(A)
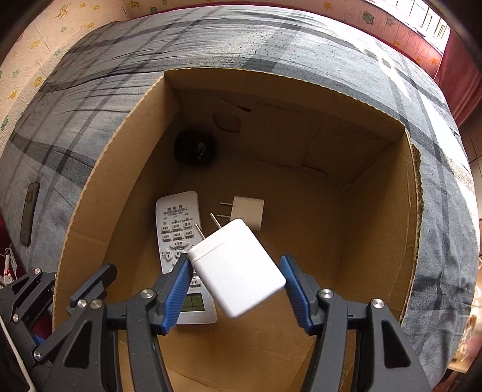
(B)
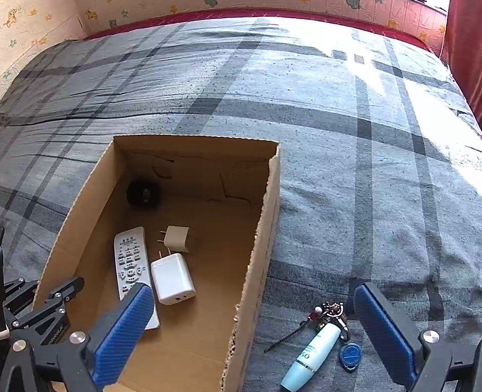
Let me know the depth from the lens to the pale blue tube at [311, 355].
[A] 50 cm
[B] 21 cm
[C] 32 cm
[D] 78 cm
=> B
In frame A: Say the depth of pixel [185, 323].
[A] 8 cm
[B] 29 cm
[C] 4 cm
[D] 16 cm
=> D
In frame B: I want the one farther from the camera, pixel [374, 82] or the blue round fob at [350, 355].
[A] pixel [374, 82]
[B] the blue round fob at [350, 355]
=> A
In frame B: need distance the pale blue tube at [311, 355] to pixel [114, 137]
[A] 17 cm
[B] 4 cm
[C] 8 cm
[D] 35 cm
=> D
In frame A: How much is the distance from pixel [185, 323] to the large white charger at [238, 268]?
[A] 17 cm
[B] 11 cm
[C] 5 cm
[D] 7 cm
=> B
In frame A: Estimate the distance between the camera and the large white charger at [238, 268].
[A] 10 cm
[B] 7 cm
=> A
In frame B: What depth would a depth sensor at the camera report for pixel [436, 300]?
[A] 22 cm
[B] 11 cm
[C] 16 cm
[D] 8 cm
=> A
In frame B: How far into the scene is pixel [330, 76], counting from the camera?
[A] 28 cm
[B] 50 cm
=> B
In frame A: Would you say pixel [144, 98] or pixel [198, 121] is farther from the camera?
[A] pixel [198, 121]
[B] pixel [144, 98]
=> A
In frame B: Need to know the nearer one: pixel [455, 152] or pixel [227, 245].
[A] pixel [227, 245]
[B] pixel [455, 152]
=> A
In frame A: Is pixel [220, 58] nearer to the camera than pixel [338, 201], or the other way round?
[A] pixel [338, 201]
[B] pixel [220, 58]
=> A
